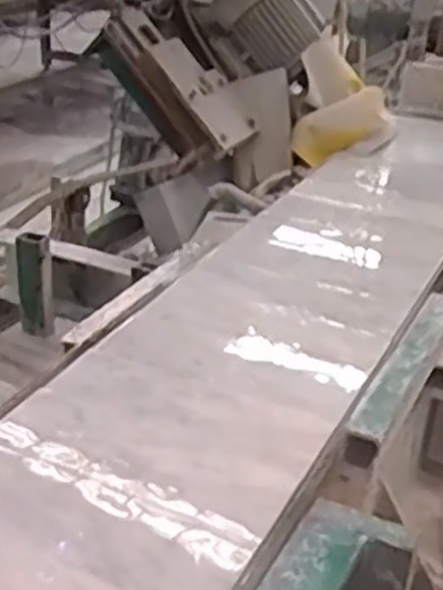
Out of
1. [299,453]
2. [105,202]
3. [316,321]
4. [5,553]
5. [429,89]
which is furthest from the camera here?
[105,202]

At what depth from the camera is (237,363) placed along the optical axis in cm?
99.0

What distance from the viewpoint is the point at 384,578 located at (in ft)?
2.592

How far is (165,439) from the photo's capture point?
850 mm

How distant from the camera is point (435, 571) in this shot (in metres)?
1.178

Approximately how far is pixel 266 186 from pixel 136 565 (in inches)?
39.31

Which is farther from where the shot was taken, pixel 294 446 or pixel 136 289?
pixel 136 289

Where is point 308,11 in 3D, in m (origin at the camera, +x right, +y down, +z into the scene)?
(0.171, -0.566, 1.744)

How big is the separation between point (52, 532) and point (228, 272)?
571 mm

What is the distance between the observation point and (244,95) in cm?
170.7

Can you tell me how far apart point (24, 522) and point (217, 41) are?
125.4cm

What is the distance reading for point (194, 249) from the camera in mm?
1272

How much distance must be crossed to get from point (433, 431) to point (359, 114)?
65.7 centimetres

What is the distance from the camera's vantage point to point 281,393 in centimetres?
93.4

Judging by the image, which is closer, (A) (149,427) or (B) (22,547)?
(B) (22,547)

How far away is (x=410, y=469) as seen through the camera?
130.9 cm

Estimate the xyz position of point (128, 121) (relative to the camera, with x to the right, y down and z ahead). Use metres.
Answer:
(-0.292, -0.540, 2.659)

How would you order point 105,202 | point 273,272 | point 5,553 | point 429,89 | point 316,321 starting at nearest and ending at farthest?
point 5,553
point 316,321
point 273,272
point 429,89
point 105,202

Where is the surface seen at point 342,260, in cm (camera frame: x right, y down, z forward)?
(16.6, -4.7, 120.3)

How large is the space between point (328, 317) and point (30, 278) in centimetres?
70.4

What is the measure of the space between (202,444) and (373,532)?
0.181m

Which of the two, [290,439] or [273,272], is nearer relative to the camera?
[290,439]

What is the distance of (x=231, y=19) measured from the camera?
1715 millimetres
